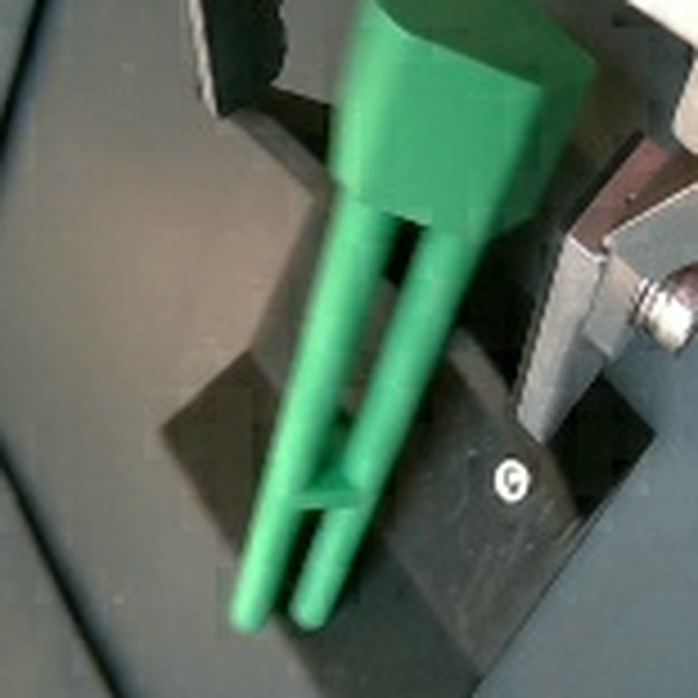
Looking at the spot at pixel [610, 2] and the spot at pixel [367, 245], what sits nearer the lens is the spot at pixel [367, 245].
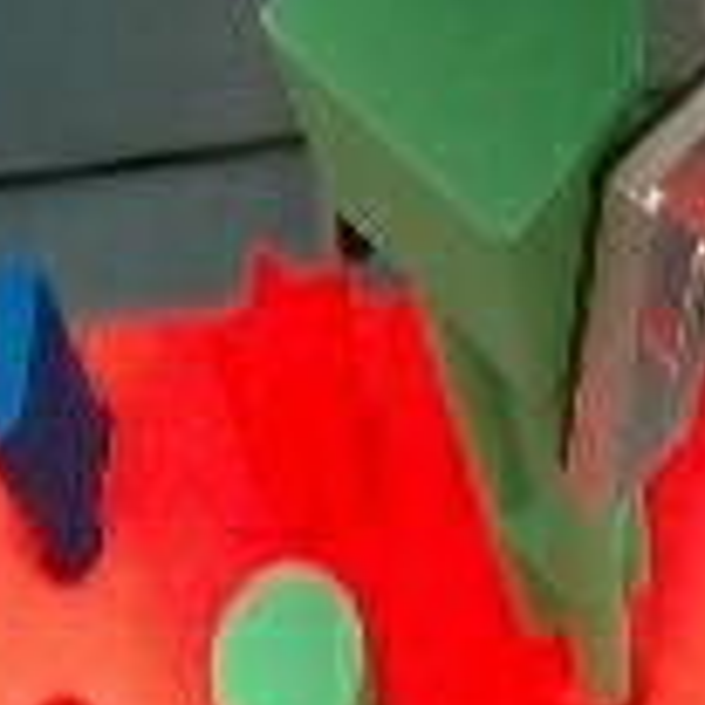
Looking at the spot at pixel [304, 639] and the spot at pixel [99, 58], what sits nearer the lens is the spot at pixel [304, 639].
